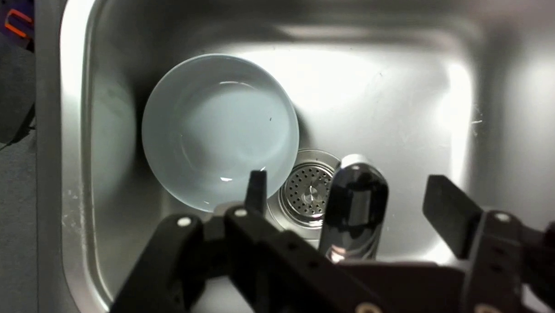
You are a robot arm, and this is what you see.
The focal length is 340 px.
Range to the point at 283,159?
about 0.423 metres
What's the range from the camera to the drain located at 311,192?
about 0.444 metres
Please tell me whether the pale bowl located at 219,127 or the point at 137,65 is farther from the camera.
the pale bowl located at 219,127
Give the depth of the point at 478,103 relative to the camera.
about 0.400 metres
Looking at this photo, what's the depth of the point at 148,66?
about 0.388 metres
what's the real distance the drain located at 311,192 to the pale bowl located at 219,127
about 0.149 metres
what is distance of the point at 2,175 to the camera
about 1.458 metres
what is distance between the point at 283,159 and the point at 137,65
about 0.200 metres
